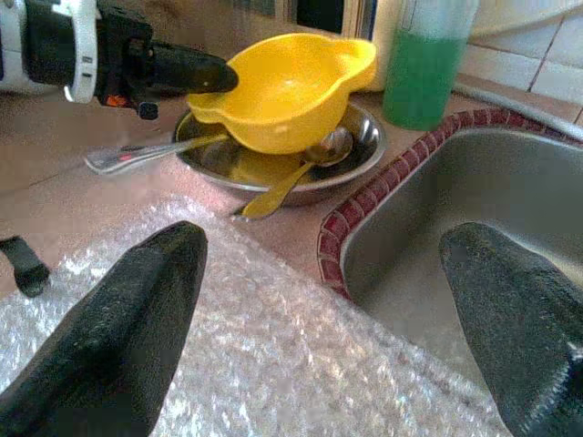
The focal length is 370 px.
Is the spot at pixel column 216, row 167 or is the spot at pixel column 51, row 286 the farther one from the camera? Tell me briefly.
The spot at pixel column 216, row 167 is further.
Straight-line distance, the spot at pixel column 538, row 169 to the spot at pixel column 216, row 167, in millimeters? Tell me briefly.
About 335 millimetres.
Of the spot at pixel column 41, row 308 and the spot at pixel column 197, row 277, which sits deeper in the scene? Tell me briefly.
Farther: the spot at pixel column 41, row 308
Need depth of the spot at pixel column 516, row 321 from the camera. Use millimeters. Tell me briefly.
69 millimetres or so.
distance from camera to the spot at pixel column 538, row 169, in millimeters? Tell me briefly.
385 millimetres from the camera.
How long would a straight line from the spot at pixel column 150, row 226 to the spot at pixel column 51, row 286 be, in millimeters? Tell me briefly.
approx 61 millimetres
